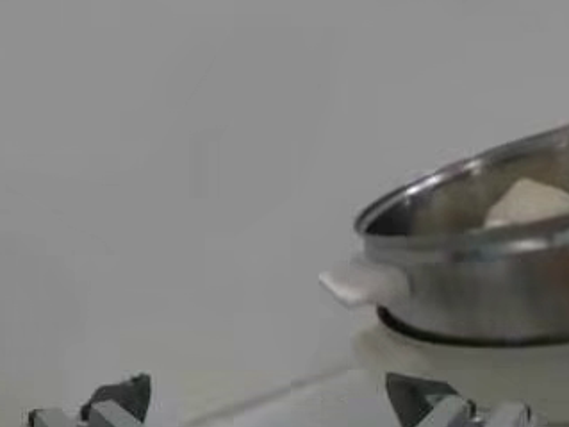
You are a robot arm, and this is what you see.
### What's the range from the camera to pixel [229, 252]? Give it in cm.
That's 70.7 cm.

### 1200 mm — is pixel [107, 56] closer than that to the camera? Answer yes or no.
yes

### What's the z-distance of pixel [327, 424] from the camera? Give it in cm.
That's 61.6 cm.

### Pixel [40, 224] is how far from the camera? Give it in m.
Roughly 0.666 m.

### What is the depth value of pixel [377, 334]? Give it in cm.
Maybe 45.3 cm.

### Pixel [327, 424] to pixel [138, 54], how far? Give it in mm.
Estimated: 460 mm.

